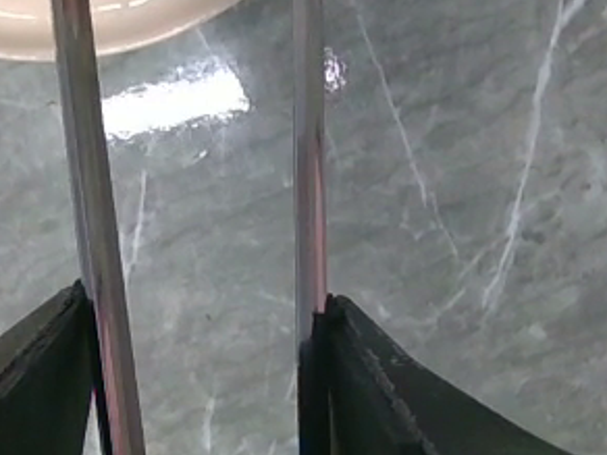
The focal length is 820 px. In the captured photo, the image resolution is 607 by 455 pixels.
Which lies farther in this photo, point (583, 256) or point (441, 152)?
point (583, 256)

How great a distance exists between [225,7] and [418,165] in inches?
3.40

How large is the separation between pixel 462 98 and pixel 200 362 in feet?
0.451

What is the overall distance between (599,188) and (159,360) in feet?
0.560

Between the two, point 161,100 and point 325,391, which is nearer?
point 325,391

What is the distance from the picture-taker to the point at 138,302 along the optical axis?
29.8 centimetres

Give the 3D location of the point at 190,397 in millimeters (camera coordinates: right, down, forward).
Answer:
(-45, 67, 319)

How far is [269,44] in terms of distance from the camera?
0.840 ft

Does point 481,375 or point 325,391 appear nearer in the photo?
point 325,391

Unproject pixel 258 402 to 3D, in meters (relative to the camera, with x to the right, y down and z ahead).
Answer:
(-0.018, 0.069, 0.322)

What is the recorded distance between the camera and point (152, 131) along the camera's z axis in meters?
0.267

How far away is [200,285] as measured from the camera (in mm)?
295

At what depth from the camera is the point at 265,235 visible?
28.8cm

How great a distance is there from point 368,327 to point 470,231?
0.574 ft

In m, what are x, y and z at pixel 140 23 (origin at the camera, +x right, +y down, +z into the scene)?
(-0.049, -0.061, 0.240)

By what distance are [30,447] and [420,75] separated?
0.193 m

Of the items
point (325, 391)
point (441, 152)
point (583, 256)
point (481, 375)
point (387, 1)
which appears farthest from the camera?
point (481, 375)

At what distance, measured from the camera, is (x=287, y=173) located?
0.277 m

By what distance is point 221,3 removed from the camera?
0.235m

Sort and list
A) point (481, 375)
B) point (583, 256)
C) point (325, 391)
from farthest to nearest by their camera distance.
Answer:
point (481, 375)
point (583, 256)
point (325, 391)

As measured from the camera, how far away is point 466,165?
27.8 cm

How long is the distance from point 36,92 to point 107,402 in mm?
149

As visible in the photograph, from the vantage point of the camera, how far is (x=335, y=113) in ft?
0.877
